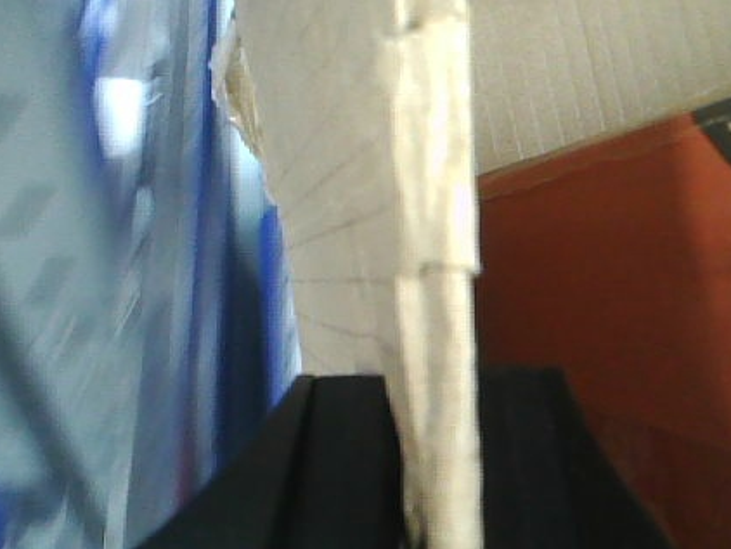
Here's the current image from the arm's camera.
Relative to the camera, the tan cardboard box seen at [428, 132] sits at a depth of 0.082 m.
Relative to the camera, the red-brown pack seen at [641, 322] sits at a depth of 0.166 m.
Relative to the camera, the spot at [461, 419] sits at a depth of 0.082 m.
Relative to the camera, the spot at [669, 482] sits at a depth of 0.175 m.
